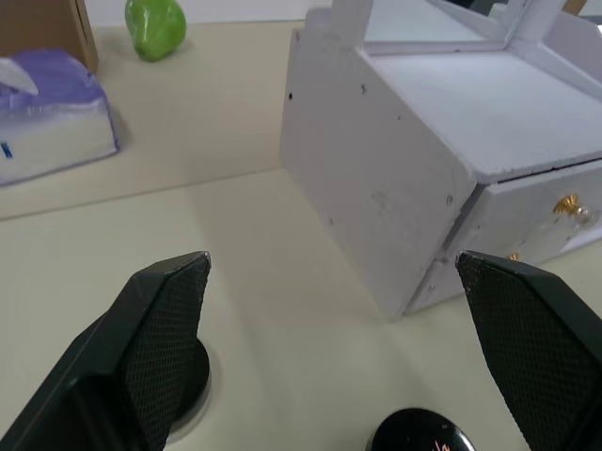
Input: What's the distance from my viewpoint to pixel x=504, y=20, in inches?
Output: 10.7 in.
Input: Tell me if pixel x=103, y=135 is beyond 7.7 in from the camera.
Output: Yes.
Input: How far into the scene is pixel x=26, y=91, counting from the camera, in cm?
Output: 29.0 cm.
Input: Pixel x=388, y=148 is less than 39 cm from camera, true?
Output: Yes.
